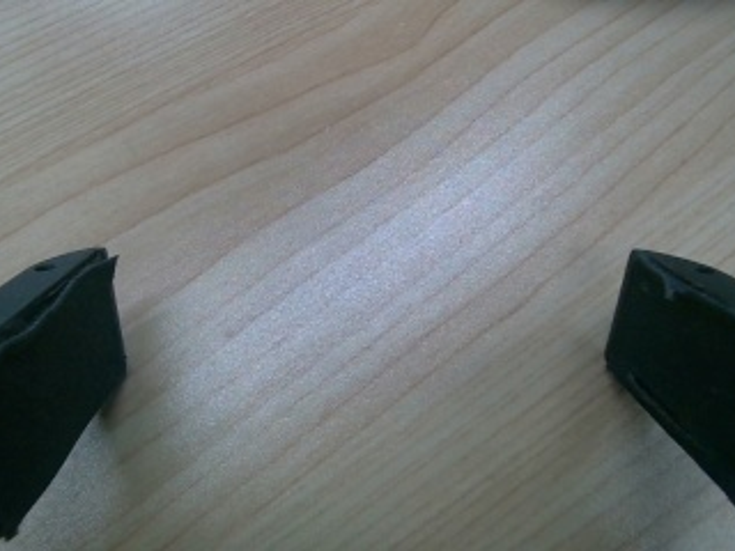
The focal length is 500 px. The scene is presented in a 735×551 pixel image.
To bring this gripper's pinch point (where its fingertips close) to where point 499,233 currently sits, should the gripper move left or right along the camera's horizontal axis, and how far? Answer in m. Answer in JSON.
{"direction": "right", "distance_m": 0.026}

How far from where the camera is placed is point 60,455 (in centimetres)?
6.6

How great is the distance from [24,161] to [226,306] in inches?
2.31

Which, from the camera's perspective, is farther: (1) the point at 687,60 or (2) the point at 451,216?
(1) the point at 687,60

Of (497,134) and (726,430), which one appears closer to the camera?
(726,430)

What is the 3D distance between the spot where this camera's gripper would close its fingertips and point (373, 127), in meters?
0.041

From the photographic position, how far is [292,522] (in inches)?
3.26

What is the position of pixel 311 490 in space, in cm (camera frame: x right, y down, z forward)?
(-1.0, 3.7, 8.5)

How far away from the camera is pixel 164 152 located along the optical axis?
0.357ft

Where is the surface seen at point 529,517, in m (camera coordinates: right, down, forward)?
(0.027, 0.041, 0.087)

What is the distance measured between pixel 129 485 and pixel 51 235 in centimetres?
5.4

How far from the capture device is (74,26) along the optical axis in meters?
0.121

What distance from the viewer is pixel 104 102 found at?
0.370 ft

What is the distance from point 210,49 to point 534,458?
0.117m

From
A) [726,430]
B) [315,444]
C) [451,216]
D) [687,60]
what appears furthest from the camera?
[687,60]

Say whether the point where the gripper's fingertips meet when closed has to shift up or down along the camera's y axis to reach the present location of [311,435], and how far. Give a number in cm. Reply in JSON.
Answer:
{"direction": "down", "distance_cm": 2.2}

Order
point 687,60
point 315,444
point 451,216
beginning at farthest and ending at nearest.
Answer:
point 687,60 > point 451,216 > point 315,444

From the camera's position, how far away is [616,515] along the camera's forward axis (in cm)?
8.8

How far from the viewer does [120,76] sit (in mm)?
116

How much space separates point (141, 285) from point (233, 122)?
0.044 metres

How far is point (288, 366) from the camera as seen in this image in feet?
0.304

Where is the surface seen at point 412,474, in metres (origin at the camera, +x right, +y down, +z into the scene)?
(0.008, 0.035, 0.087)

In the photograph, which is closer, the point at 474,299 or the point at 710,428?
the point at 710,428

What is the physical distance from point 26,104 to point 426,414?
114mm

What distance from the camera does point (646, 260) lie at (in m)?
0.078

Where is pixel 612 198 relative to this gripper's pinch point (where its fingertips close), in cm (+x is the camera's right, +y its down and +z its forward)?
(5.2, -2.3, 0.1)
